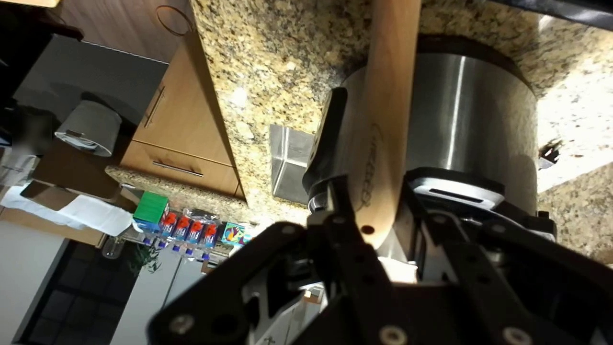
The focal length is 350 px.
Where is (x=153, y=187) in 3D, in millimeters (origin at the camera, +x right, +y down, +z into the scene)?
(-619, 57, 1405)

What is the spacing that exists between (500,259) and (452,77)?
0.259m

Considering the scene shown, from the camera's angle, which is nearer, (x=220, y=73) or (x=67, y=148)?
(x=220, y=73)

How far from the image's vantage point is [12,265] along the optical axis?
4516 mm

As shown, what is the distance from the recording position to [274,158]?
821 millimetres

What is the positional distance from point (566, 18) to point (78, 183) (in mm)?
3531

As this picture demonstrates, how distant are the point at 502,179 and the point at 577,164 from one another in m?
0.318

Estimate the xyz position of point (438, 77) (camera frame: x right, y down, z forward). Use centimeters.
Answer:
(12.4, -9.1, 33.6)

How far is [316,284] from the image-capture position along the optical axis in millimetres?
124

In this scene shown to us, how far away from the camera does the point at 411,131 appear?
1.058 feet

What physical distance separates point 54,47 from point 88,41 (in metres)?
0.338

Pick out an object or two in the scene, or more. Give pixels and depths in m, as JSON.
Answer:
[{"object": "green box", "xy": [151, 207], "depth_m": 1.493}]

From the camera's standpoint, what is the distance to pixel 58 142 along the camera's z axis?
122.50 inches

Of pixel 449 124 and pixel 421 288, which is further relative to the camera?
pixel 449 124

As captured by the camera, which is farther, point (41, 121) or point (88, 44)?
point (41, 121)

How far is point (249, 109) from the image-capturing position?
0.625 metres

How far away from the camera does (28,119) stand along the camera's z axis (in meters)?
3.519

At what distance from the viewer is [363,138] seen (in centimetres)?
16.4
